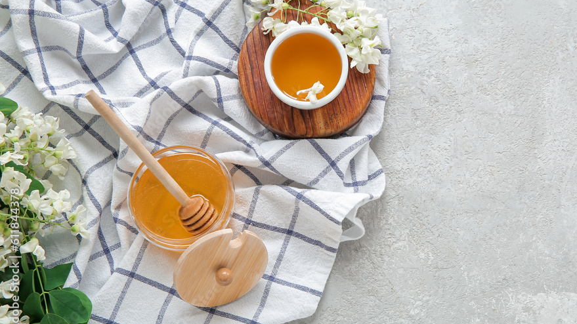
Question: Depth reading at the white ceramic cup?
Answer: 537 millimetres.

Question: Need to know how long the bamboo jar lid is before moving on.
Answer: 87 millimetres.

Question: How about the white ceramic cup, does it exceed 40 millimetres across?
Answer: Yes.

